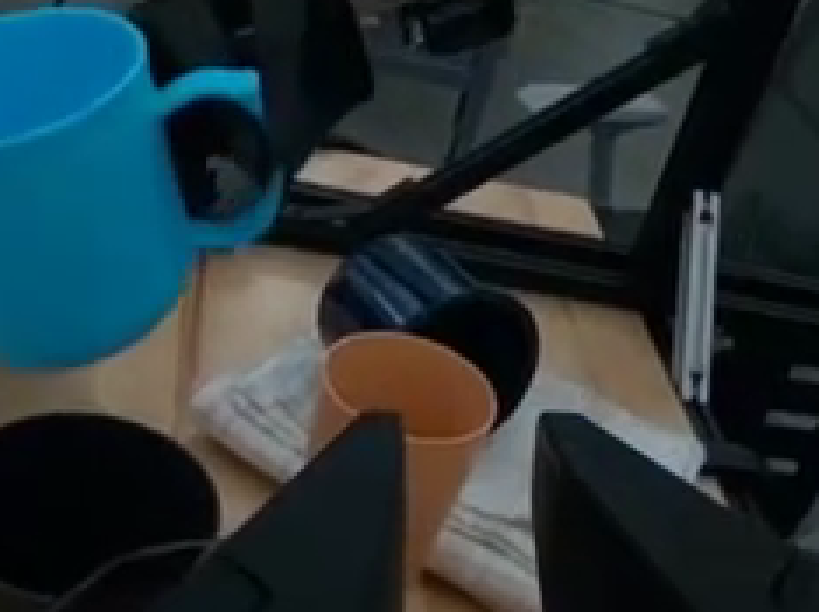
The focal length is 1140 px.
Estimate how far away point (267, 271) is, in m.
0.795
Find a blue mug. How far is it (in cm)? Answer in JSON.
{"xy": [43, 299], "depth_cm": 34.1}
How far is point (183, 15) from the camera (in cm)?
37.4
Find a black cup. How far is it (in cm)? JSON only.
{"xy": [400, 288], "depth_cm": 62.0}
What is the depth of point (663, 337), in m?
0.844
